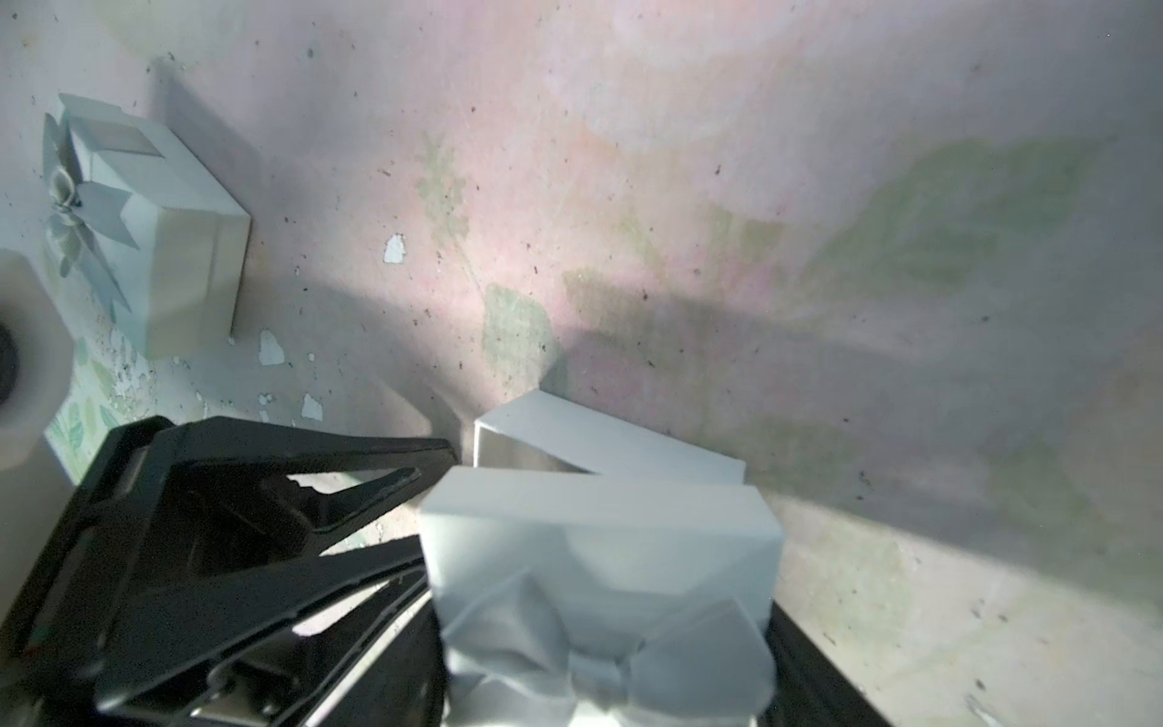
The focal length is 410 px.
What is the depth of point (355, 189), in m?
0.158
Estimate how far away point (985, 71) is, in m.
0.085
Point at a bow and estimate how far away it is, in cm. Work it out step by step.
Position in the image: (696, 675)
Opposite edges: (446, 649), (768, 649)
Size in the image = 768 - 446 = 322 px
Physical size: about 5.7 cm
Distance = focal length * physical size / size in the image = 410 * 5.7 / 322 = 7.3 cm
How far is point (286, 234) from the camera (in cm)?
17.9
